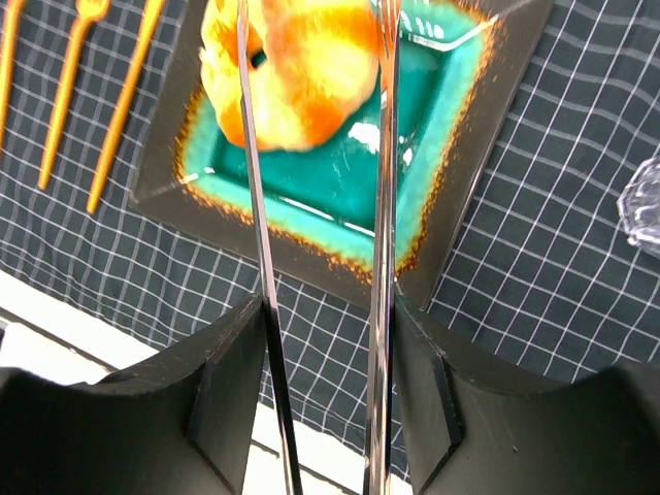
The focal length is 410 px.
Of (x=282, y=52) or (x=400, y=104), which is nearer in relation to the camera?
(x=282, y=52)

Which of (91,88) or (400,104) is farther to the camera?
(91,88)

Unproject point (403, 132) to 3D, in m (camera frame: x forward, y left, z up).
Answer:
(0.247, -0.047, 0.069)

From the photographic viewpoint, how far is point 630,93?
0.221m

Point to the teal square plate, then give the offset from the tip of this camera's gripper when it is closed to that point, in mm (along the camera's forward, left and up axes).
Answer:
(320,191), offset (112, 4, 56)

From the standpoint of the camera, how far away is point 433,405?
8.3 cm

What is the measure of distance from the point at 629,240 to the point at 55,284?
40.2cm

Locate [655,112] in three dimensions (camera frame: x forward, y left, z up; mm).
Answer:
(221, -181, 73)

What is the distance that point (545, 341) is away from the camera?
0.248 m

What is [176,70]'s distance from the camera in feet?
0.844

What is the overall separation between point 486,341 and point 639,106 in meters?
0.158

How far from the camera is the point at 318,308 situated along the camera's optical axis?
0.275 m

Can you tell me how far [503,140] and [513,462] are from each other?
0.707 feet

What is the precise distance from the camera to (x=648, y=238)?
22.1cm

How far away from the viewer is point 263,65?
234 mm

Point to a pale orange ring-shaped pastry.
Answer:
(294, 72)

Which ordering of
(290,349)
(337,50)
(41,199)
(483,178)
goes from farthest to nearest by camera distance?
(41,199), (290,349), (483,178), (337,50)

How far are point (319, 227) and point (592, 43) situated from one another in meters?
0.187

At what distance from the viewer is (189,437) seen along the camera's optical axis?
7.0 centimetres
